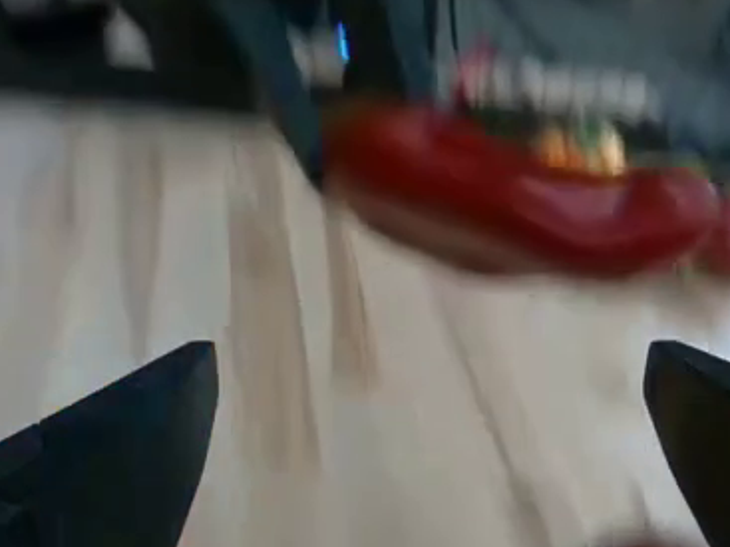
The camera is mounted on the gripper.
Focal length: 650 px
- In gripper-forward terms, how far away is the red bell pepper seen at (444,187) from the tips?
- 3 centimeters
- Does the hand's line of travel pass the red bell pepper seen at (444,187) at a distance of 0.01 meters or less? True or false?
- false
